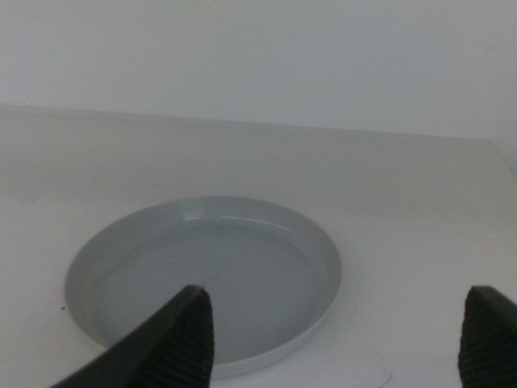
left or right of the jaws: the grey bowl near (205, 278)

left

